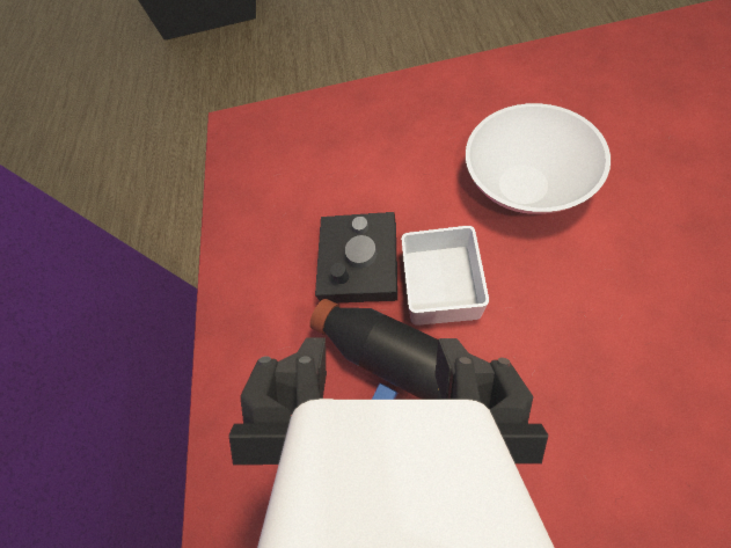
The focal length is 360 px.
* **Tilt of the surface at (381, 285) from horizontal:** 1 degree
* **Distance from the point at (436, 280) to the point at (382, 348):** 99 mm
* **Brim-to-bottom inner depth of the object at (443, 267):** 37 mm
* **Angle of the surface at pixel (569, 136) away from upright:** 34 degrees
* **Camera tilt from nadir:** 25 degrees
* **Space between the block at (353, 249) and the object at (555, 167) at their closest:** 80 mm
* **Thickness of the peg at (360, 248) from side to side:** 29 mm
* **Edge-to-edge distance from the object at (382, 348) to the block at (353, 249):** 5 mm
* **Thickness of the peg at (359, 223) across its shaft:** 15 mm
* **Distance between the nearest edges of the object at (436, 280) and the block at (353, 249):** 7 mm
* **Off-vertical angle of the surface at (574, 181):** 40 degrees
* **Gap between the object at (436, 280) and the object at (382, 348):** 9 mm
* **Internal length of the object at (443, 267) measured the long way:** 72 mm
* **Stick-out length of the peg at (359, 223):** 9 mm
